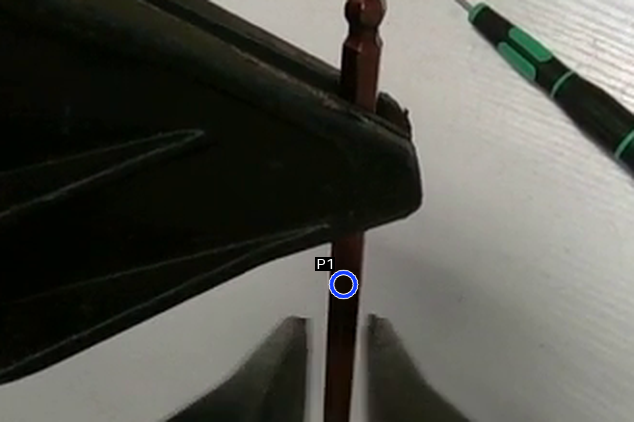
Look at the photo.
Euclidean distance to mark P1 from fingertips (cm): 1.4
